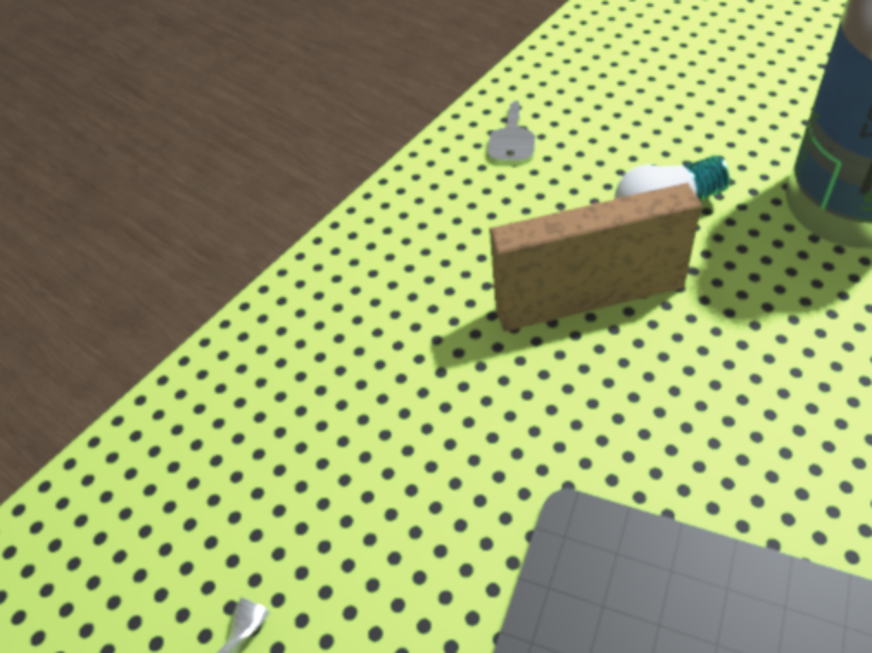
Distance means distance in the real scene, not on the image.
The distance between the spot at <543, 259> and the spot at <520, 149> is 4.1 inches.
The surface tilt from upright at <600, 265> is 0 deg.
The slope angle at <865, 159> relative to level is 90 deg.
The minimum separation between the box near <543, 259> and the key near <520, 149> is 3.0 inches.
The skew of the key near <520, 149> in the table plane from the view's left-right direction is 82 deg.
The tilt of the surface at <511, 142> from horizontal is 1 deg.
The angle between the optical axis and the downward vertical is 36 deg.
